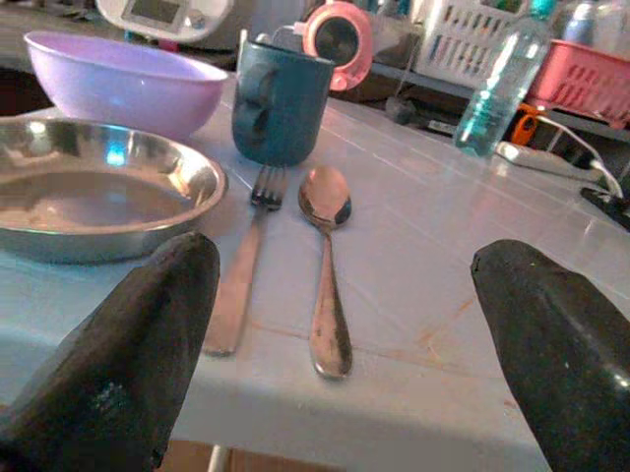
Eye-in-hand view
Operator: What distance separates the fork at pixel column 241, row 270 from the camera (inches)? Return JSON.
Robot: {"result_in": 7.4}
Operator: What distance separates the surface at column 379, row 187 from the camera (inches)? Return JSON.
Robot: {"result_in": 13.9}
Operator: What distance separates the surface at column 111, row 203 from the camera (inches)? Return JSON.
Robot: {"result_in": 8.3}
Operator: What distance separates the surface at column 294, row 424 from the camera (inches)? Return JSON.
Robot: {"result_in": 5.4}
Operator: What distance separates the surface at column 492, row 326 from the camera (inches)? Return JSON.
Robot: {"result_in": 3.6}
Operator: What distance separates the surface at column 423, row 178 from the camera (inches)? Return JSON.
Robot: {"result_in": 16.3}
